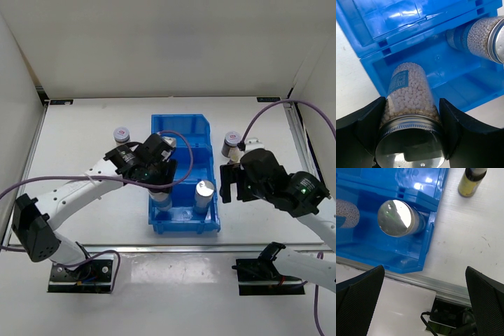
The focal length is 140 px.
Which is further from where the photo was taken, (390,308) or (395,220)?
(390,308)

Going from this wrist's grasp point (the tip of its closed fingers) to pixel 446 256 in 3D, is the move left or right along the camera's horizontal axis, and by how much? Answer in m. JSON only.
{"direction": "right", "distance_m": 0.068}

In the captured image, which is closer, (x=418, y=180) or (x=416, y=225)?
(x=416, y=225)

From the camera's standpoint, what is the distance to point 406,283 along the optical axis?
0.397 meters

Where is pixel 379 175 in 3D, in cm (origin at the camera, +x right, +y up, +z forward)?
(-10.5, 20.0, 36.6)

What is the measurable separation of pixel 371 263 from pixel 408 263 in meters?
0.080

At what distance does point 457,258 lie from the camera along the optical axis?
363 mm

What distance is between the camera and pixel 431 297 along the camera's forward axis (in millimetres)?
387

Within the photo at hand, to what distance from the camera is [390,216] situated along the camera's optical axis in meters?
0.220

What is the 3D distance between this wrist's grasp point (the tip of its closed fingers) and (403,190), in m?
0.171

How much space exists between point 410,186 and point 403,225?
186mm

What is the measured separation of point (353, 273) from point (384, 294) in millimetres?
112

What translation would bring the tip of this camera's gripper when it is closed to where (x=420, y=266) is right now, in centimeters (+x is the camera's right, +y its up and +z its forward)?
(-0.3, -1.4, 17.4)

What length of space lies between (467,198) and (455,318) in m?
0.324

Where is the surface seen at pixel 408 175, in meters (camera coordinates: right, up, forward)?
(-0.029, 0.195, 0.353)

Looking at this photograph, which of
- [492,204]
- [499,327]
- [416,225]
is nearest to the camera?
[499,327]

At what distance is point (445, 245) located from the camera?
364 mm

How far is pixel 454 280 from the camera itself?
0.374 metres

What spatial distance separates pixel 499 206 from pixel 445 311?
31.6cm

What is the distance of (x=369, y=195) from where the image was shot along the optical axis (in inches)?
12.46

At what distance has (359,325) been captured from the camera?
0.335 ft

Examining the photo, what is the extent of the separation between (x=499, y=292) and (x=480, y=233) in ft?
0.973

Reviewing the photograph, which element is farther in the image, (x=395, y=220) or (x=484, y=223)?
(x=484, y=223)

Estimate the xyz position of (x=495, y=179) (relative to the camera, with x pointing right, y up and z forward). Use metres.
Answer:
(0.181, 0.176, 0.318)

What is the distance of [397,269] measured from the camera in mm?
278

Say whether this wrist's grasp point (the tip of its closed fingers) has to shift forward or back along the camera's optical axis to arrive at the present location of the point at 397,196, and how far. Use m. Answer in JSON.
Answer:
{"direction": "forward", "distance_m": 0.108}

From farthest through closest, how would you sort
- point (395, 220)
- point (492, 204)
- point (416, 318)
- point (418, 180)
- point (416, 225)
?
point (416, 318) → point (418, 180) → point (492, 204) → point (416, 225) → point (395, 220)
